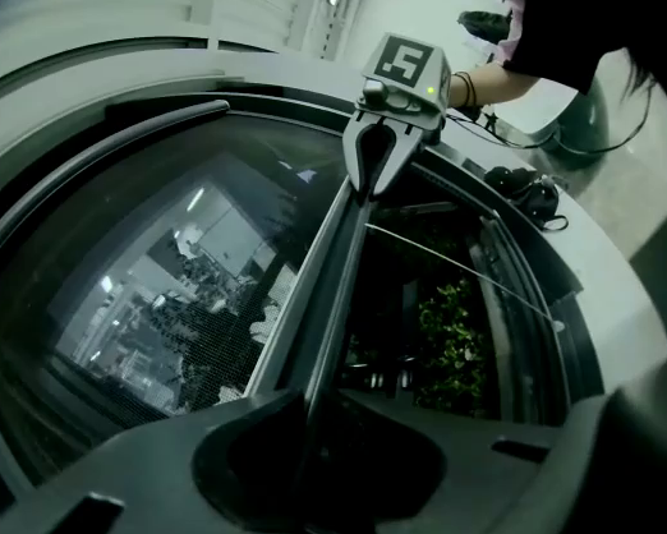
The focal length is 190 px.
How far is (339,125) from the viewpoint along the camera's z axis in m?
0.43

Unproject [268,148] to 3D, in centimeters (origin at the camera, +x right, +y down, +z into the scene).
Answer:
(-9.9, -19.4, 28.0)

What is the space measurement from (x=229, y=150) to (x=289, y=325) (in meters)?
0.29

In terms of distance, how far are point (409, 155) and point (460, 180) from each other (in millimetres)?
354

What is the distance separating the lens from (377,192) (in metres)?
0.24

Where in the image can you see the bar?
[327,272]

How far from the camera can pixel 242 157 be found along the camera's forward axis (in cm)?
24.5

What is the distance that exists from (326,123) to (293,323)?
1.635 feet

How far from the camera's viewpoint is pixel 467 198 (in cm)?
44.1

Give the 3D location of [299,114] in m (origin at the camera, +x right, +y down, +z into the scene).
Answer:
(-0.074, -0.384, 0.418)

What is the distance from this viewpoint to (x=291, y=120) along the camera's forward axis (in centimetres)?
41.3

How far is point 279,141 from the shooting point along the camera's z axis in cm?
31.1

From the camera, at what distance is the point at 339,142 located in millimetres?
378

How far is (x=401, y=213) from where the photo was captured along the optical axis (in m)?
0.53
